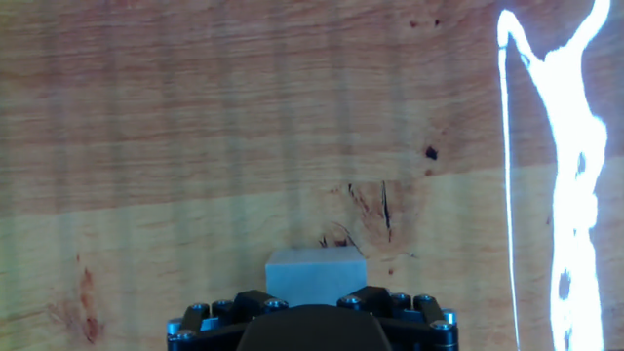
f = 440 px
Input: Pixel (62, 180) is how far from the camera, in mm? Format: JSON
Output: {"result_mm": 309}
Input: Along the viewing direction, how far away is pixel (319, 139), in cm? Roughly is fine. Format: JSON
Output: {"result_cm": 31}
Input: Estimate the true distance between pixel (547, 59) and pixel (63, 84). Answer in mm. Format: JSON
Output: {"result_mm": 342}
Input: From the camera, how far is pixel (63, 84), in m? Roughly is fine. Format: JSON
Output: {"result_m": 0.31}
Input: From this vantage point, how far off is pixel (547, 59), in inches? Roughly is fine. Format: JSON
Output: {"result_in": 12}
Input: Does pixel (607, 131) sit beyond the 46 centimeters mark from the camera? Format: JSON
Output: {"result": false}
